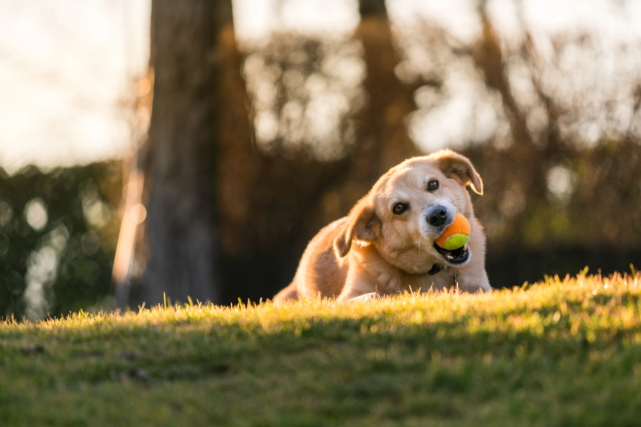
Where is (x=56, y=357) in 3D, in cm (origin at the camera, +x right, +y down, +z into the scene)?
(-182, 100, 448)

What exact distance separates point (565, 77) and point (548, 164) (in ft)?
4.66

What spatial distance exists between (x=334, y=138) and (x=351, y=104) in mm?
678

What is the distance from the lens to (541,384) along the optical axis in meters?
3.37

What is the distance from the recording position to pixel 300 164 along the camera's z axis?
12125mm

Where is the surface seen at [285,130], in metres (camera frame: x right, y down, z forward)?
(-0.66, -1.54, 12.09)

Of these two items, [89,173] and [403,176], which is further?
[89,173]

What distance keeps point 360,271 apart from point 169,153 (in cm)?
740

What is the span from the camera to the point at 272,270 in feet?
42.1

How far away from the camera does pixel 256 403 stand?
3430 millimetres

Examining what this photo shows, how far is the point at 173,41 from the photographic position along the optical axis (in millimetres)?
13094

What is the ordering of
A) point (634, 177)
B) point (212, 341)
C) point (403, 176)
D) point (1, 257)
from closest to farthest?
point (212, 341) < point (403, 176) < point (634, 177) < point (1, 257)

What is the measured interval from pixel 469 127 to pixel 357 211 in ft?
15.9

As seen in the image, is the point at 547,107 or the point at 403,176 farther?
the point at 547,107

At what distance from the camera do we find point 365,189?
1159 centimetres

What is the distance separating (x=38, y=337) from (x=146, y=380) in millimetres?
1676

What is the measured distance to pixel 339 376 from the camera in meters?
3.68

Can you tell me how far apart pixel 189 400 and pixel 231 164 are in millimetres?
9670

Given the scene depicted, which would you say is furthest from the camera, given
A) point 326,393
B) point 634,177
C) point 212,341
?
point 634,177

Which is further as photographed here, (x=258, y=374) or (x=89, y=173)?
(x=89, y=173)

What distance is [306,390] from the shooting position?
11.7 feet

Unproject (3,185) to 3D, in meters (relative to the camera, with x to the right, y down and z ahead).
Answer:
(-6.73, -0.59, 13.80)

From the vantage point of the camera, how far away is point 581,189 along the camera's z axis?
1052 cm
